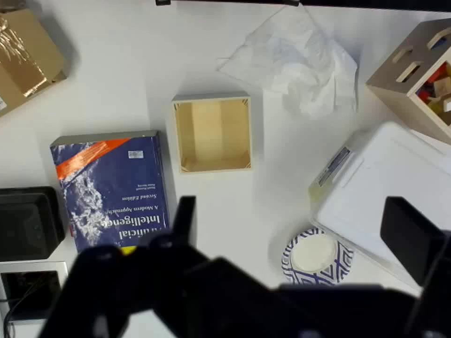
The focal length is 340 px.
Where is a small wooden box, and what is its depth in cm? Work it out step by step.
Pixel: (214, 136)
Edge pixels: (210, 94), (215, 171)
Size in pixels = √((215 - 210)² + (171 - 94)²) = 77 px
Physical size ≈ 13.9 cm
Distance from the camera = focal length · physical size / size in pixels = 340 · 13.9 / 77 = 61.4 cm
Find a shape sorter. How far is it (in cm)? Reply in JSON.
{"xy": [408, 94], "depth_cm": 50.5}
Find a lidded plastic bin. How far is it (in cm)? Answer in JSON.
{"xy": [408, 182], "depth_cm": 56.9}
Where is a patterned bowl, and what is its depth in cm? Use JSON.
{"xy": [315, 258], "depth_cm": 73.6}
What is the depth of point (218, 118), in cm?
64.0
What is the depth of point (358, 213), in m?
0.58
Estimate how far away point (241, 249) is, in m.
0.74
